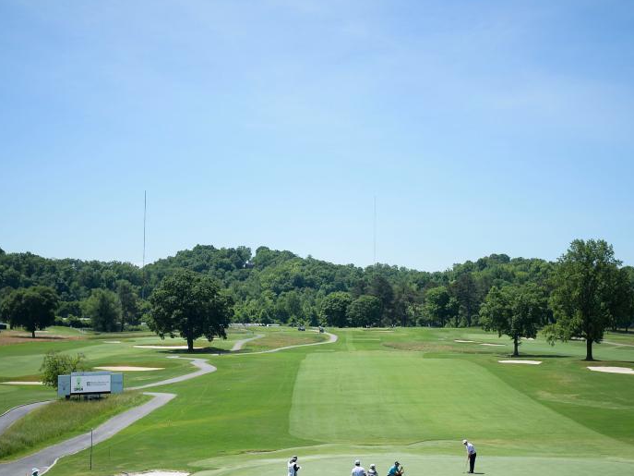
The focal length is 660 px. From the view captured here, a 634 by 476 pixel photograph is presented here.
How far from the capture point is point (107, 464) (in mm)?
40811

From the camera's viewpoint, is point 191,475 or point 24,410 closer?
point 191,475

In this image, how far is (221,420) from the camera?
5465 cm

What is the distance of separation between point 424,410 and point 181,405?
2240cm

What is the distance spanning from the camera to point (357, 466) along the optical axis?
2920 cm

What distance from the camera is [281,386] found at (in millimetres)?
71201

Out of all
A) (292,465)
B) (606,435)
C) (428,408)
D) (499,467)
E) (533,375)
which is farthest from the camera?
(533,375)

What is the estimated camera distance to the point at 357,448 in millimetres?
43290

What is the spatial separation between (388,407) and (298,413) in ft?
26.4

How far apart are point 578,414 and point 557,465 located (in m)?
19.4

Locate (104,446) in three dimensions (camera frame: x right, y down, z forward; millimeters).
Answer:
(-14338, 14193, 46444)

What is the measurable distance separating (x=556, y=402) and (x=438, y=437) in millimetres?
18774

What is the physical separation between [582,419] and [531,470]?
65.1ft

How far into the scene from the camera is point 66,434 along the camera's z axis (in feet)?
171

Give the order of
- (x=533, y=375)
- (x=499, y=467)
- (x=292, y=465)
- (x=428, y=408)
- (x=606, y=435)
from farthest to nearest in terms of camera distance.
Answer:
(x=533, y=375) > (x=428, y=408) > (x=606, y=435) > (x=499, y=467) > (x=292, y=465)

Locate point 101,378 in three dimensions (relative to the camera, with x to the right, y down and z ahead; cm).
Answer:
(-2142, 1409, 6839)

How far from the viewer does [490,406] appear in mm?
58456

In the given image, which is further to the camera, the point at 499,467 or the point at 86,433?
the point at 86,433

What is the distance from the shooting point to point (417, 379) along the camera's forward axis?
7338cm

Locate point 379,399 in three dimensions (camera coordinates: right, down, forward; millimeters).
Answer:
(5920, 15158, 62036)

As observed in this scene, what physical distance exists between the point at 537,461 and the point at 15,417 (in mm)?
42918

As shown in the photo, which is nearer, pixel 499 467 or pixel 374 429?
pixel 499 467

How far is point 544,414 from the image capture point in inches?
2149
